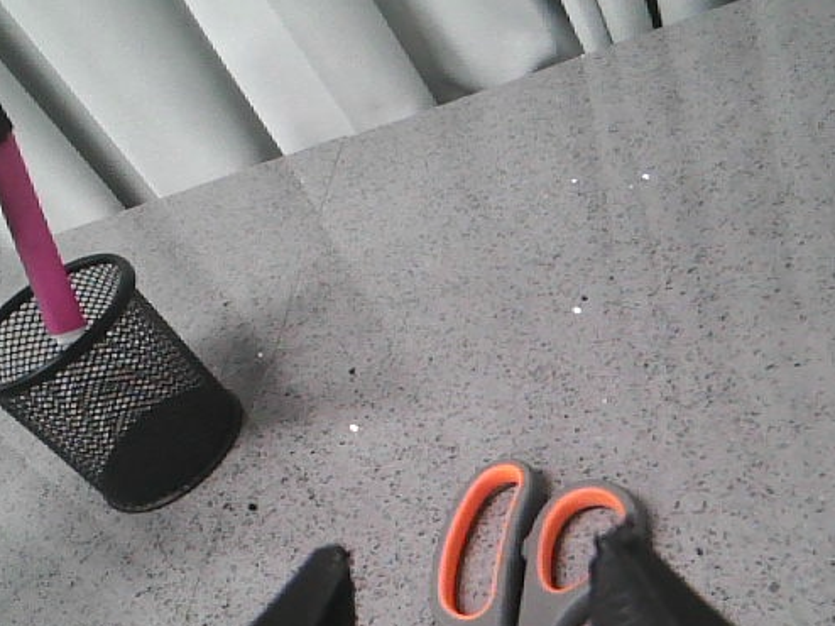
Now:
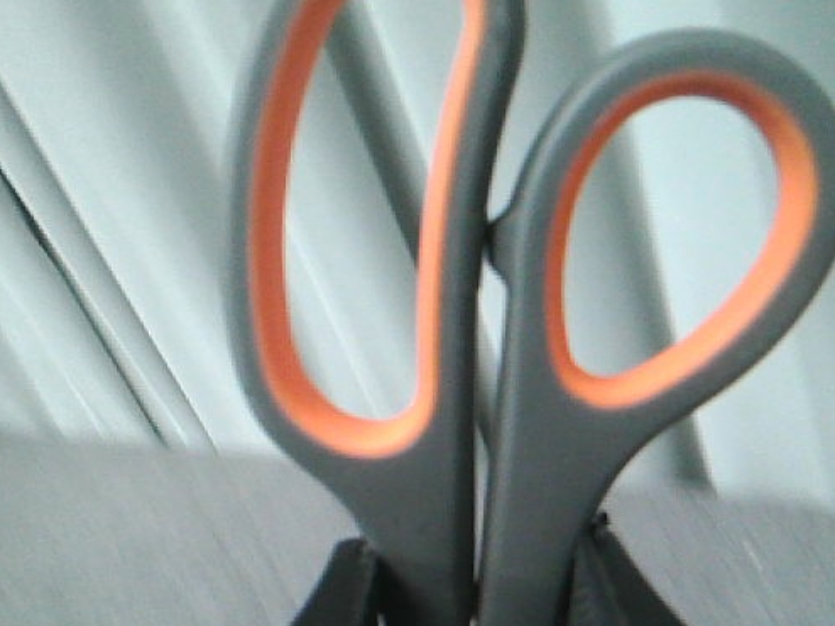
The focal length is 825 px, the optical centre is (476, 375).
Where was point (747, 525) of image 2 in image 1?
[303, 171]
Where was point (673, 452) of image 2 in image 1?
[253, 149]
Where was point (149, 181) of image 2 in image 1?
out of view
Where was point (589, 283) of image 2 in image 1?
[121, 13]
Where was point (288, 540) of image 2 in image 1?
out of view
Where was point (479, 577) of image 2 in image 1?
moved
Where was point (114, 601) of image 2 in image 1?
out of view
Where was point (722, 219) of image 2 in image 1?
out of view
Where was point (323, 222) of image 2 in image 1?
out of view
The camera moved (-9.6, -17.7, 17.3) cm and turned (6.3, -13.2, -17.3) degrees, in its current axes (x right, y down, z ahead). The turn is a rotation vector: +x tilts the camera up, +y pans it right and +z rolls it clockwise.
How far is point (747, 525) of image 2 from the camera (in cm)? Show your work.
Same point in image 1: (303, 171)
Lens distortion: small
Corrected for the turn = (303, 171) rotated by (-6.3, 13.2, 17.3) degrees = (547, 254)
Shift in y = 254 − 525 = -271 px
Pixels from centre = 254 − 375 = -121 px
Depth = (focal length × move down − pixels from centre × move ahead) ÷ shift = (825 × (-17.7) − (-121) × 17.3) ÷ (-271) = (-14602.5 − (-2093.3)) ÷ (-271) = -12509.2 ÷ (-271) = 46.2 cm
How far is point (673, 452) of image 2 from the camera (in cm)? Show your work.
Same point in image 1: (253, 149)
Lens distortion: small
Corrected for the turn = (253, 149) rotated by (-6.3, 13.2, 17.3) degrees = (508, 222)
Shift in y = 222 − 452 = -230 px
Pixels from centre = 222 − 375 = -153 px
Depth = (focal length × move down − pixels from centre × move ahead) ÷ shift = (825 × (-17.7) − (-153) × 17.3) ÷ (-230) = (-14602.5 − (-2646.9)) ÷ (-230) = -11955.6 ÷ (-230) = 52.0 cm
